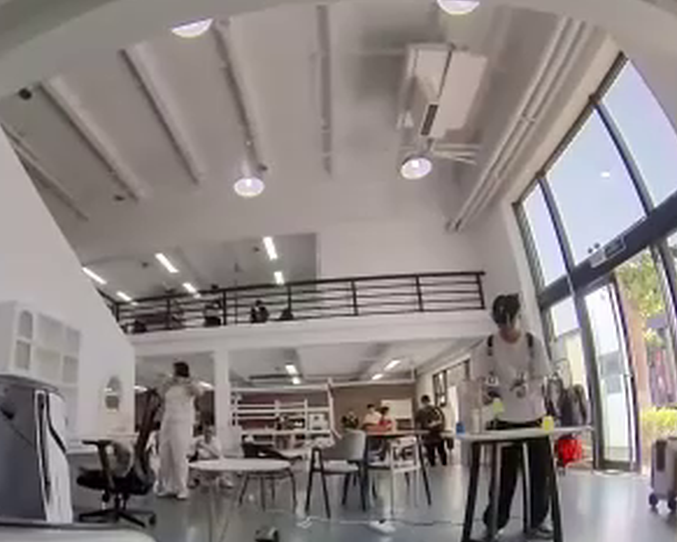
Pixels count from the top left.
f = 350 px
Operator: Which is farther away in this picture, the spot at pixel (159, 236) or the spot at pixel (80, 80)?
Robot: the spot at pixel (159, 236)
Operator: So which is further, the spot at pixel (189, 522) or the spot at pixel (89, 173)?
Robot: the spot at pixel (89, 173)
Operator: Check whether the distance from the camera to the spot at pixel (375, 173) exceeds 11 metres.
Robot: no
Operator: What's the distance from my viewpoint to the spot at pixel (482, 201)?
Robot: 6.90 metres
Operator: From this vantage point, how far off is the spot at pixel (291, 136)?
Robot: 6.69 metres
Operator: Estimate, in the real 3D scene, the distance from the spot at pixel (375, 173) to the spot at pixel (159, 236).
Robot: 4.72 metres
